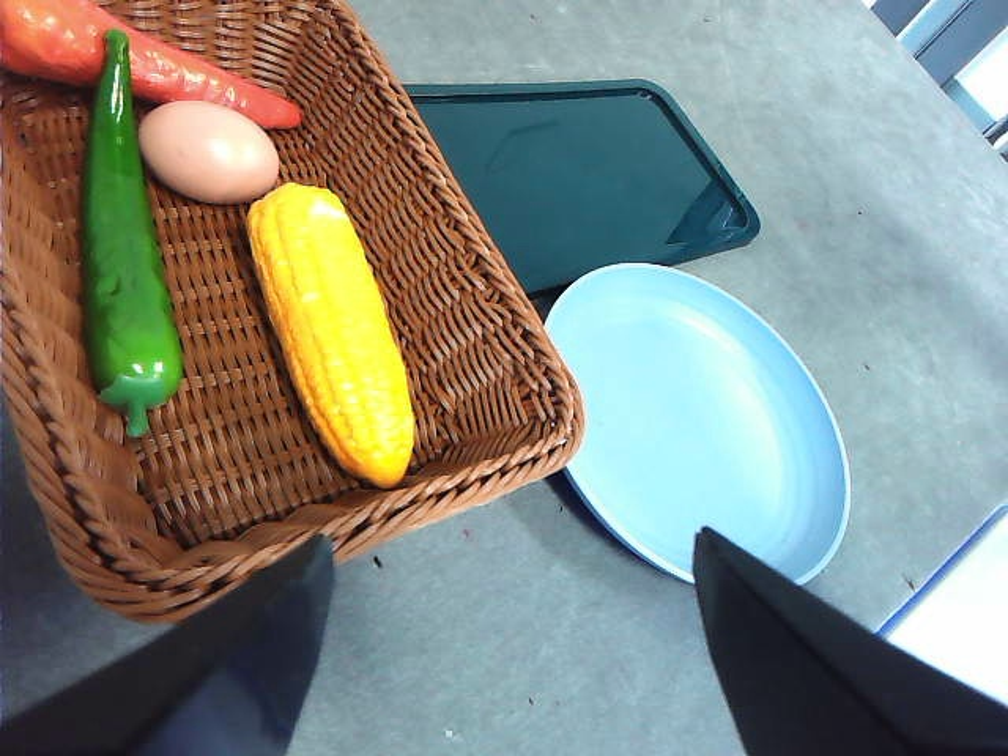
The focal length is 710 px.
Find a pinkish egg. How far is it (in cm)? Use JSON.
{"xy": [207, 151], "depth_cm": 31.5}
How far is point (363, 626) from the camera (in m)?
0.29
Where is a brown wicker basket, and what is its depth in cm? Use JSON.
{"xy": [473, 270], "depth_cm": 33.5}
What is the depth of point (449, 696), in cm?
28.8
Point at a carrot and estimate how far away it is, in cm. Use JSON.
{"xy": [158, 63], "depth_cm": 32.1}
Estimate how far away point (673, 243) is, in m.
0.50
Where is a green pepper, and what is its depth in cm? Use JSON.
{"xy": [122, 270], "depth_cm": 27.8}
